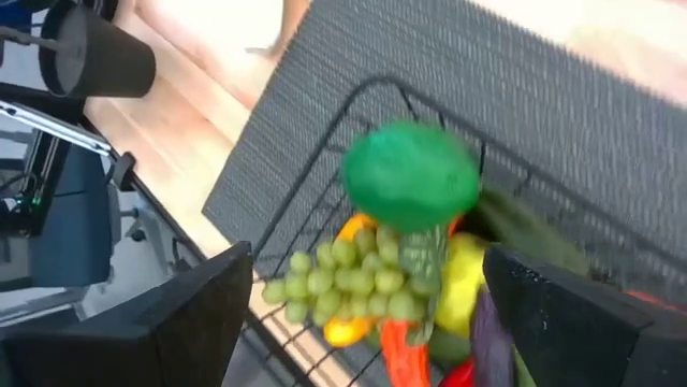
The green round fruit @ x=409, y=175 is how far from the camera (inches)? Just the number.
7.7

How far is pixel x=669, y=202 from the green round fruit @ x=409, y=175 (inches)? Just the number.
7.8

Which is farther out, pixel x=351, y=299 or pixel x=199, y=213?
pixel x=199, y=213

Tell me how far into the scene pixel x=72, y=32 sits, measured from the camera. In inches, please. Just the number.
17.0

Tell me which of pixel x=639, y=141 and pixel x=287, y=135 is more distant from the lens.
pixel x=287, y=135

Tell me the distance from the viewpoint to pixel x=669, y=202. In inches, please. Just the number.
9.5

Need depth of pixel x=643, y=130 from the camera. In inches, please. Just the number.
9.8

